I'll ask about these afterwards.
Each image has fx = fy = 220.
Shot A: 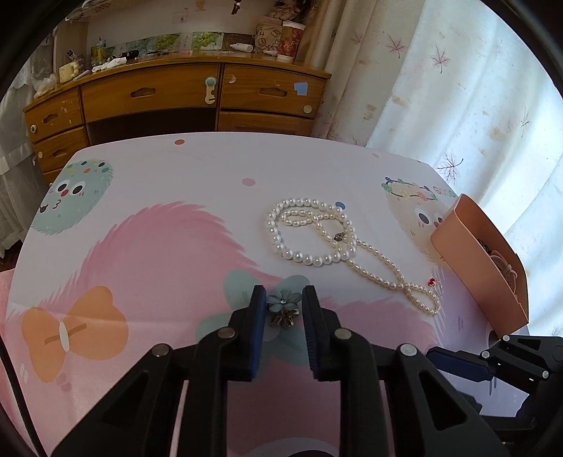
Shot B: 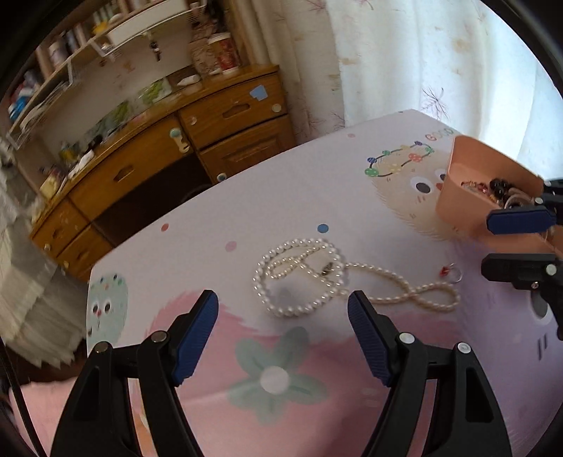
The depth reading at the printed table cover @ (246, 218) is 22.8 cm.
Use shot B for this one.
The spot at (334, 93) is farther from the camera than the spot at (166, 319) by 23.1 cm.
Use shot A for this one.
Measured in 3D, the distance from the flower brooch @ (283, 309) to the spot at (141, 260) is 10.1 cm.
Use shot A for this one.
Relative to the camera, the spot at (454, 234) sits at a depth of 17.6 cm.
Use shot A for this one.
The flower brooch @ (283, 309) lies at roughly 12.7 cm from the camera.
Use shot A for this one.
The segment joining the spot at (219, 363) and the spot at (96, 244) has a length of 13.9 cm.
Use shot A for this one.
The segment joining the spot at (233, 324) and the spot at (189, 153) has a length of 19.5 cm.
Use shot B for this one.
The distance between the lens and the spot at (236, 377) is 13.6 cm.
